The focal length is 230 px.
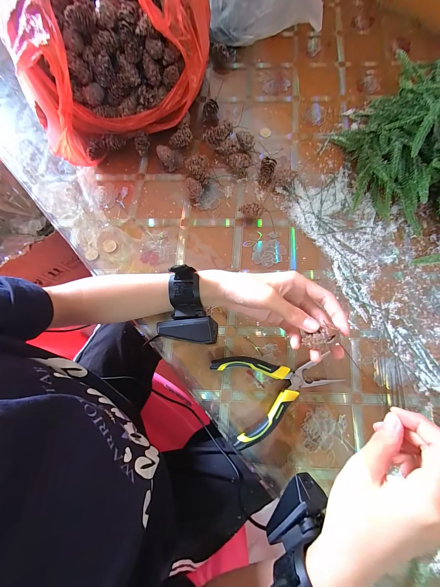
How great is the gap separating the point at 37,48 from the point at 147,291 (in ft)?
0.966

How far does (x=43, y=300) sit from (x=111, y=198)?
191 millimetres

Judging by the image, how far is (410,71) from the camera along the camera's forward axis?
0.339m

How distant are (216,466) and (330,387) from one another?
21.9 cm

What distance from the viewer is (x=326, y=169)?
374mm

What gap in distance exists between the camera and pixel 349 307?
32.0 centimetres

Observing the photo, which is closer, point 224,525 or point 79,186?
point 224,525

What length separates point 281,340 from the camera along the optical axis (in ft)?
1.024

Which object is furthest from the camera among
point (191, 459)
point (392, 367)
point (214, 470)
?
point (191, 459)

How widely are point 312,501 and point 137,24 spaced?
55.7cm

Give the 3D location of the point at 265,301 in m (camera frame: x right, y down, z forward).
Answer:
(0.043, 0.008, 0.225)

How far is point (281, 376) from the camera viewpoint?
28.4cm

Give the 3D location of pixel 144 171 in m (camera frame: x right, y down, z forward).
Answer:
(-0.123, -0.199, 0.380)

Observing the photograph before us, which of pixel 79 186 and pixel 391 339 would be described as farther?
pixel 79 186

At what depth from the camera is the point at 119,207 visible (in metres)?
0.365

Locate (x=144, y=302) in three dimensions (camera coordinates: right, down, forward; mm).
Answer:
(-90, 10, 278)

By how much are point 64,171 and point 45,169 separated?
1.23 inches

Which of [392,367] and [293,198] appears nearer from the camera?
[392,367]

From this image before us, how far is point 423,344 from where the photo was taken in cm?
30.5

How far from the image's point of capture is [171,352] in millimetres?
316

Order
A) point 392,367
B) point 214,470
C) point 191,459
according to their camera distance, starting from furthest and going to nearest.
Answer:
point 191,459
point 214,470
point 392,367

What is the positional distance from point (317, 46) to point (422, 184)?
1.153 feet

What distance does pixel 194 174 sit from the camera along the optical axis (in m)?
0.348
